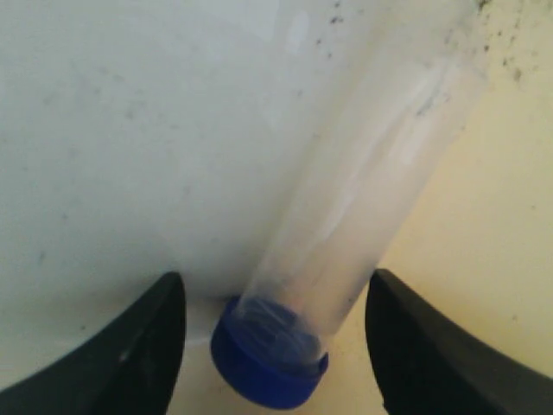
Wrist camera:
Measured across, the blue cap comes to 31 mm.
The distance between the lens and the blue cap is 107 mm.
